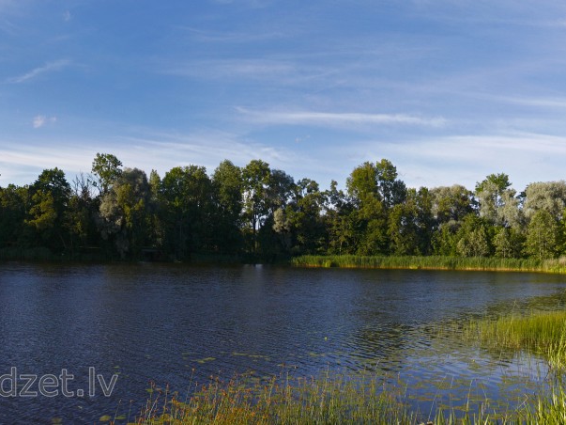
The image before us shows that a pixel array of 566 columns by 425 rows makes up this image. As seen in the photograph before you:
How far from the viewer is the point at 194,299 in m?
35.3

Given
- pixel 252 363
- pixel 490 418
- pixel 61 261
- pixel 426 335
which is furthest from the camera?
pixel 61 261

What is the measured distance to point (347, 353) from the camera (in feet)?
64.8

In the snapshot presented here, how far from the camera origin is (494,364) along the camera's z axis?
17315mm

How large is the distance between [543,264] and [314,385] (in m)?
69.9

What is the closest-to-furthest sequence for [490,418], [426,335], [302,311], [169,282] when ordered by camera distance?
[490,418]
[426,335]
[302,311]
[169,282]

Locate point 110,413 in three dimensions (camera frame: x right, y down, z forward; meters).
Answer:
(-3.78, 4.40, 12.69)

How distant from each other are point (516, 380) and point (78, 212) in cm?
7331

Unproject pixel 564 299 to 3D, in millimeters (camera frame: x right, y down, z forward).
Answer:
(18513, 5707, 37195)

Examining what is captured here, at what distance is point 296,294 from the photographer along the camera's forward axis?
132 feet

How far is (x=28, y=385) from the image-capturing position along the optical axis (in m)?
14.9

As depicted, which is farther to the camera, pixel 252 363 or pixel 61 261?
pixel 61 261

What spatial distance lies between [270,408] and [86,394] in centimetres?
499

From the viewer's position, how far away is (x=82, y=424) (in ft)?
39.2

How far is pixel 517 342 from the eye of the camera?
20325 millimetres

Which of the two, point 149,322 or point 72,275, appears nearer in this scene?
point 149,322

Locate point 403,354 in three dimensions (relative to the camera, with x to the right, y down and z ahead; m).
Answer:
(4.05, 4.79, 19.22)

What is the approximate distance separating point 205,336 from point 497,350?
1081 centimetres

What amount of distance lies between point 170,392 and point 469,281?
152 ft

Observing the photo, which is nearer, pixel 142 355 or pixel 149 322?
pixel 142 355

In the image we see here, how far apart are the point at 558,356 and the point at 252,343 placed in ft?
33.6

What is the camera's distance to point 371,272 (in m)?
72.9

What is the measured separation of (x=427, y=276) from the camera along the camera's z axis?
62558 mm
